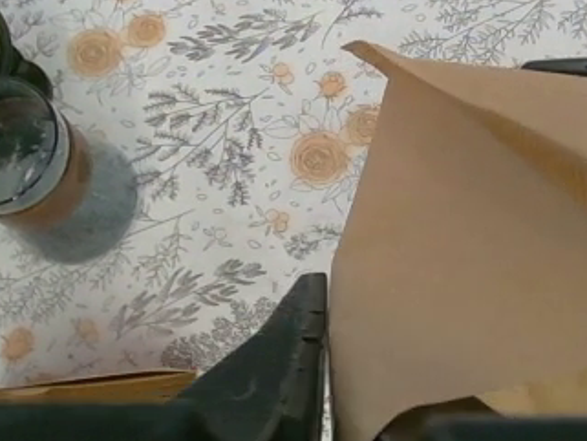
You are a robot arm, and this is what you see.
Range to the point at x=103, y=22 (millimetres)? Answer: 529 millimetres
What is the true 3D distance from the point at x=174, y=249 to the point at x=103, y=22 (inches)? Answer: 7.1 inches
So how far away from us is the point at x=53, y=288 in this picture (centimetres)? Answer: 48.8 centimetres
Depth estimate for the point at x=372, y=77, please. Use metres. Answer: 0.507 metres
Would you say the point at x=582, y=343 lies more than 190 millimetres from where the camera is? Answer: no
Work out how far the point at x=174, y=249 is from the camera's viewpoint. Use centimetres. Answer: 48.9 centimetres
